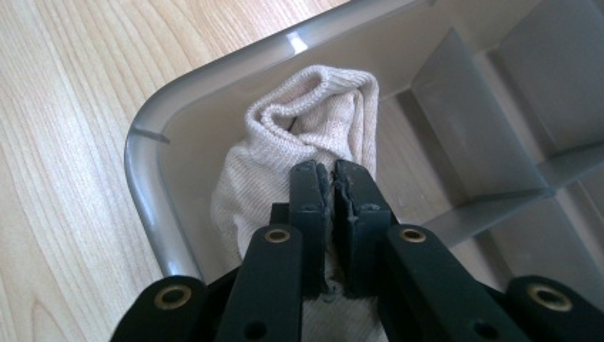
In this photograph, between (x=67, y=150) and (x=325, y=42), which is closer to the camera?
(x=325, y=42)

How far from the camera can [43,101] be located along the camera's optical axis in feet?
0.538

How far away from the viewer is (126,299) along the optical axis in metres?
0.151

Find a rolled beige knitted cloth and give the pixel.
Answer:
[306,113]

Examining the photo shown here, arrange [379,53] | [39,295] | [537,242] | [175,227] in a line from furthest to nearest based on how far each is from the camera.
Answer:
[39,295], [537,242], [379,53], [175,227]

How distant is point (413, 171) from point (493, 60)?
0.265 ft

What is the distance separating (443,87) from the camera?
0.142 metres

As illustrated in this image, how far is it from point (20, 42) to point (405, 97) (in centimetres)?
21.3

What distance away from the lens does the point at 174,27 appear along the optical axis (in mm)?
173

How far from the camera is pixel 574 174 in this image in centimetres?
11.8

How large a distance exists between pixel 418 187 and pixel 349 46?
0.092 m

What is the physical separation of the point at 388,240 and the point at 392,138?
10.5 centimetres

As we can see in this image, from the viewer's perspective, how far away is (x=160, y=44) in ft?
0.561

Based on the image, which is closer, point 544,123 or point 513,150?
point 513,150

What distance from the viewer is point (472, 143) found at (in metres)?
0.140

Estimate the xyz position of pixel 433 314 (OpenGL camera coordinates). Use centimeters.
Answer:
(2.1, -2.3, -5.0)

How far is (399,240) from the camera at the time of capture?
69 millimetres

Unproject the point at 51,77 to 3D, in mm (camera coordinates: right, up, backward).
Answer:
(-135, 51, -166)
